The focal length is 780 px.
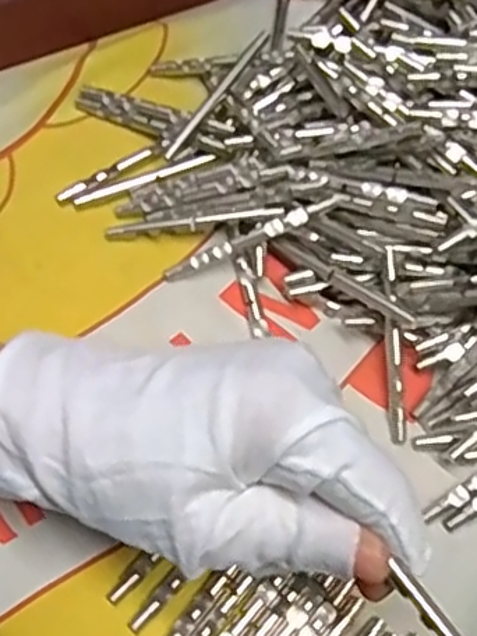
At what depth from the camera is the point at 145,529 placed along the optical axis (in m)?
0.209

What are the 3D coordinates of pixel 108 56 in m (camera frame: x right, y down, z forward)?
(-0.056, -0.112, 0.327)

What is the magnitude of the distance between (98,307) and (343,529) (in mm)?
130

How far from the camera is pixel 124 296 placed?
11.63 inches

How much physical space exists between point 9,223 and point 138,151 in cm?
6.0

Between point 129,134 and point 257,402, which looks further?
point 129,134

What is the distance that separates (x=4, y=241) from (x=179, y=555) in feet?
0.496

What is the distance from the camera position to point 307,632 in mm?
257

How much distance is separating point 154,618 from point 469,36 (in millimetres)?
239

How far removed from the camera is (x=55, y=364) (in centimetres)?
22.4

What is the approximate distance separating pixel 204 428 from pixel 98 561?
86mm

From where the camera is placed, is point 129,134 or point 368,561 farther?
point 129,134

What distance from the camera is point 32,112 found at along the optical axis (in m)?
0.315

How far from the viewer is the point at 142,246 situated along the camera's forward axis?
0.303 m

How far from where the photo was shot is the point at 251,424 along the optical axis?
202mm

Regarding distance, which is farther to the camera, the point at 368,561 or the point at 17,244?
the point at 17,244

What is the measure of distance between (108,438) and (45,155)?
0.150 meters

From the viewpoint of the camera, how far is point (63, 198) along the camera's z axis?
0.304 metres

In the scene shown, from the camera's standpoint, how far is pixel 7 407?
0.216m

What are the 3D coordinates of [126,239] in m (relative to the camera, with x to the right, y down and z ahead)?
(-0.044, -0.031, 0.303)

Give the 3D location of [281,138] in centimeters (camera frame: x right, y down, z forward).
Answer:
(1.6, -6.9, 30.1)
